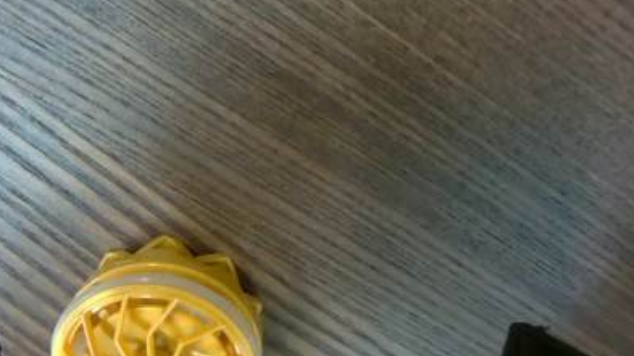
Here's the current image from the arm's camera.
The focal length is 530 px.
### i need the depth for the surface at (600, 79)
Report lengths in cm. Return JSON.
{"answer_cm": 12.8}

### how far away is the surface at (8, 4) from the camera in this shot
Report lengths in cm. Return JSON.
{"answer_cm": 11.2}

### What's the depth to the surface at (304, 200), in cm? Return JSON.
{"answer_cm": 13.4}

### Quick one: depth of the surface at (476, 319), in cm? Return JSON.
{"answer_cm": 15.0}

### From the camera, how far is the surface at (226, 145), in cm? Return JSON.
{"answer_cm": 12.8}

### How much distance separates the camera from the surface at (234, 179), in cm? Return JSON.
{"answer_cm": 13.1}

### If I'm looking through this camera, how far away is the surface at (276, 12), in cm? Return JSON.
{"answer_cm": 11.7}

